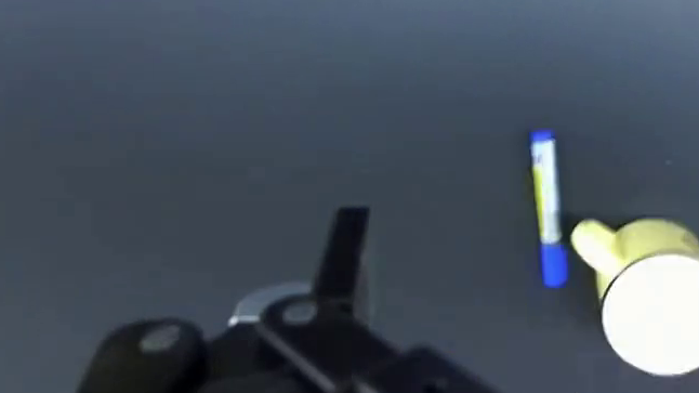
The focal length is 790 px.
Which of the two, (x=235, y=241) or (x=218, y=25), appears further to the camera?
(x=235, y=241)

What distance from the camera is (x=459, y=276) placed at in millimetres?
659

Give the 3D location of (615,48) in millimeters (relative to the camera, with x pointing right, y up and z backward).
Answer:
(199, 111, -573)

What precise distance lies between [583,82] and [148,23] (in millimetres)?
344

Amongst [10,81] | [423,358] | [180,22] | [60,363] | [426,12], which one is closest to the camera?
[423,358]

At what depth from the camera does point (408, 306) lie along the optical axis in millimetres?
677

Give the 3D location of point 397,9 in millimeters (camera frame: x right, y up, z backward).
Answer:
(37, 143, -597)

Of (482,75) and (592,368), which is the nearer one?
(482,75)

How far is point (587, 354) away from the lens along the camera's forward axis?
25.88 inches

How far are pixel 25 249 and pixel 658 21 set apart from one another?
0.564 meters

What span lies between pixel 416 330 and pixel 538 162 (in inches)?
7.30

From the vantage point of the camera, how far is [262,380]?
0.116 meters

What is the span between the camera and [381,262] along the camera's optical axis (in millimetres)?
669

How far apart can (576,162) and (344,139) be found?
185mm

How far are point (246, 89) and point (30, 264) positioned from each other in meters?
0.260

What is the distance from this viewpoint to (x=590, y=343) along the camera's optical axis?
654 millimetres

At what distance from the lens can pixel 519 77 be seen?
0.594 meters

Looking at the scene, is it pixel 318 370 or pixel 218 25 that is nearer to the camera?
pixel 318 370

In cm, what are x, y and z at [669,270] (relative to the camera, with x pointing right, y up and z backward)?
(22.0, -5.1, -52.8)

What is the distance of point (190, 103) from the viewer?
0.657m

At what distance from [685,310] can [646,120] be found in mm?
146

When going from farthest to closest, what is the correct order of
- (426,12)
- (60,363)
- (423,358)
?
(60,363), (426,12), (423,358)

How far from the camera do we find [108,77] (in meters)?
0.664
